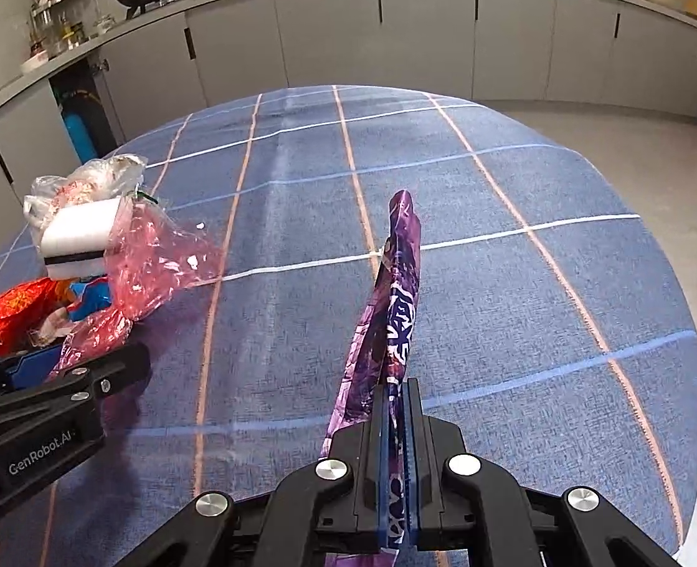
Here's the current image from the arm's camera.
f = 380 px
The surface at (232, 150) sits 33.5 centimeters from the camera.
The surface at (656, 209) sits 112.3 centimeters from the camera.
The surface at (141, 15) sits 118.0 centimeters from the camera.
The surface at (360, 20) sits 134.9 centimeters from the camera.
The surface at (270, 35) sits 136.4 centimeters from the camera.
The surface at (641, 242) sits 18.1 centimeters from the camera.
